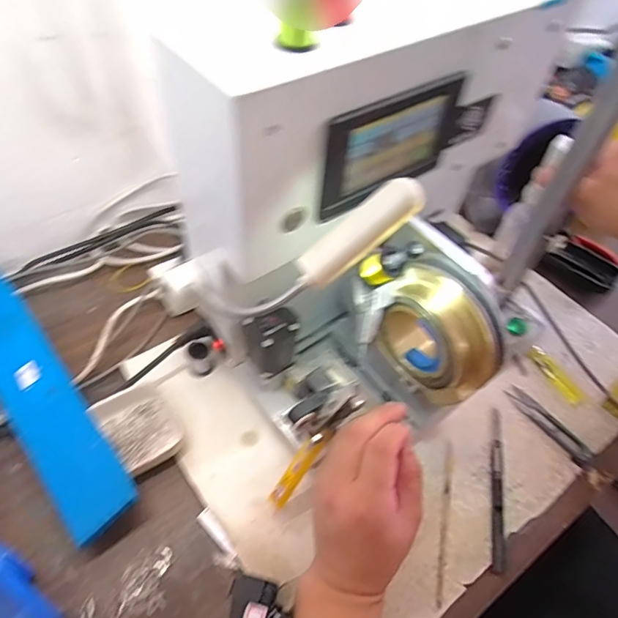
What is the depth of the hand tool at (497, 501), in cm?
48.2
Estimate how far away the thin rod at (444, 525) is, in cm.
46.0
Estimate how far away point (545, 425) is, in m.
0.53
